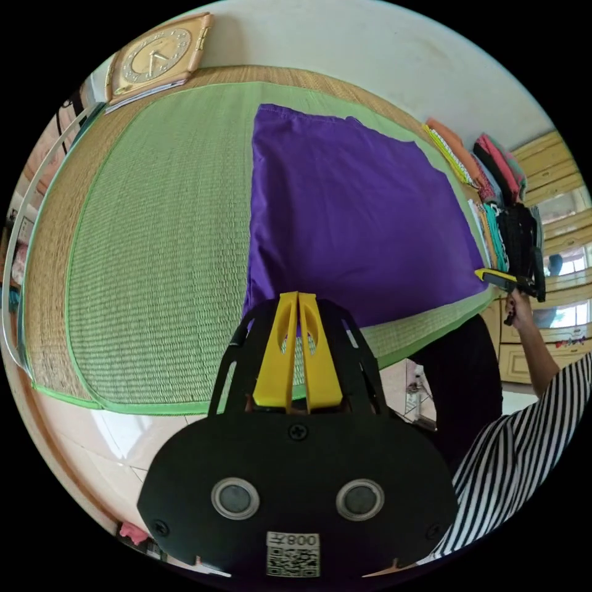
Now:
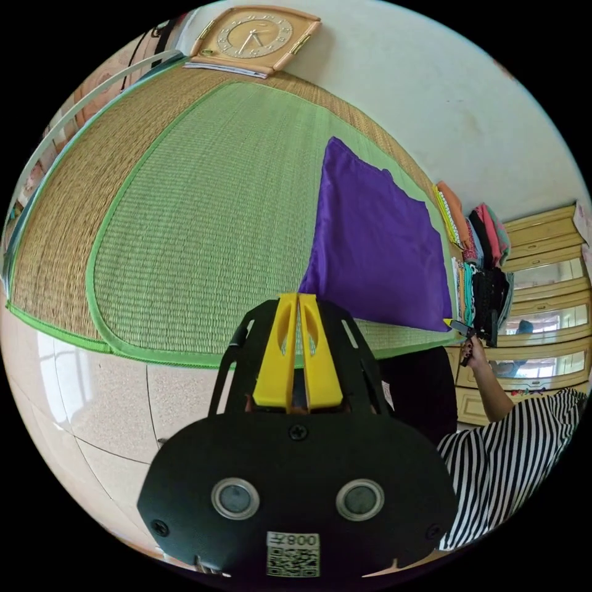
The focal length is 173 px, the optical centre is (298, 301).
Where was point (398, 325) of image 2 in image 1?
[410, 312]
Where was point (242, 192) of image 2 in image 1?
[155, 220]
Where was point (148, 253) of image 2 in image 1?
[96, 322]
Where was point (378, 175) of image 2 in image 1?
[339, 124]
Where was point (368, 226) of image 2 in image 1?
[334, 190]
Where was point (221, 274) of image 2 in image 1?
[150, 323]
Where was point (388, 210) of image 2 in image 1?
[363, 161]
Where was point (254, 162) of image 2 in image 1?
[167, 179]
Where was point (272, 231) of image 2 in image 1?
[192, 252]
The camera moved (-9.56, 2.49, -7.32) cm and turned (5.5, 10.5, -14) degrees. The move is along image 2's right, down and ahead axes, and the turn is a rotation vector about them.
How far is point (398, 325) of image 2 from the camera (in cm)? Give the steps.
Same point in image 1: (410, 312)
Lens distortion: too large to triangulate
Depth ≈ 32.7 cm
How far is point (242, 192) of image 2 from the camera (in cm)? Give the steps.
Same point in image 1: (155, 220)
Lens distortion: too large to triangulate
Depth ≈ 20.7 cm
